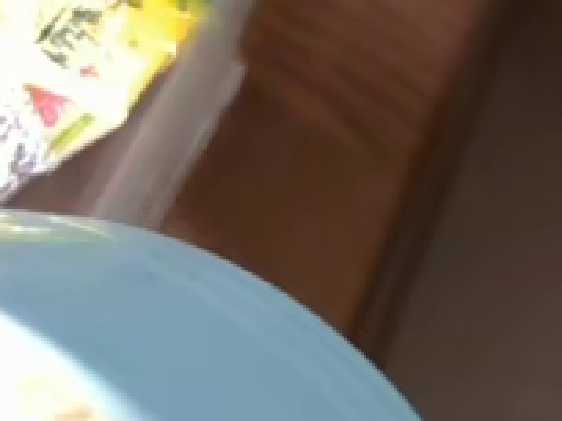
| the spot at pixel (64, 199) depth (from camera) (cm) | 34.0 |
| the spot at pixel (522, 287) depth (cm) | 33.8 |
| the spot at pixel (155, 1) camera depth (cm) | 32.9 |
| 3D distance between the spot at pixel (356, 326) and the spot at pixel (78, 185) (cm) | 10.9 |
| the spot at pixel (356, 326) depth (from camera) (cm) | 33.5 |
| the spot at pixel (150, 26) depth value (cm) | 33.2 |
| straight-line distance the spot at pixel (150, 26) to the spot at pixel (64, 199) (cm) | 6.7 |
